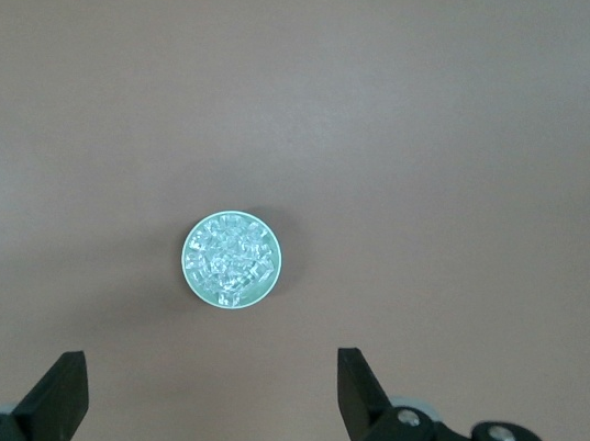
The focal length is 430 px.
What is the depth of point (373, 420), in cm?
11.2
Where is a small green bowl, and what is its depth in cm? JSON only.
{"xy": [229, 261], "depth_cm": 59.6}
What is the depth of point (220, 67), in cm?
60.4
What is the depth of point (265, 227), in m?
0.583
